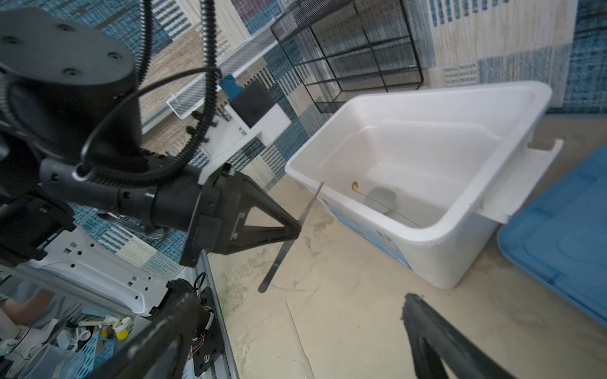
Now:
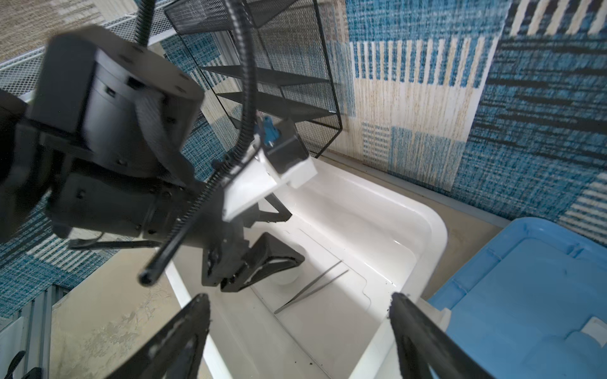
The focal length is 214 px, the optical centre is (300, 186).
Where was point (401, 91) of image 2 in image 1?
[484, 19]
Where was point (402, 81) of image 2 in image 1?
[485, 9]
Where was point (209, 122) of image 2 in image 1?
[297, 115]
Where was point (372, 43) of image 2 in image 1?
out of view
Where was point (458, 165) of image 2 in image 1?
[567, 72]
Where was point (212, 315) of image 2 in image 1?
[328, 240]
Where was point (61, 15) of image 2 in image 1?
hidden
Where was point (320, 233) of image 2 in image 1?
[414, 169]
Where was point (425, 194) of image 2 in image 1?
hidden
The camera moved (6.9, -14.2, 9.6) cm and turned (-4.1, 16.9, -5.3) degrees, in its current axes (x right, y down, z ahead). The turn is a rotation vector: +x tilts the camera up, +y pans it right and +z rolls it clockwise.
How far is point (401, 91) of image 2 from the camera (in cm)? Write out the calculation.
Same point in image 1: (484, 19)
Lens distortion: small, but non-square pixels can throw off triangulation
Depth ≈ 37.7 cm
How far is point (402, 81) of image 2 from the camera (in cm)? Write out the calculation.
Same point in image 1: (485, 9)
Lens distortion: small, but non-square pixels can throw off triangulation
Depth ≈ 36.3 cm
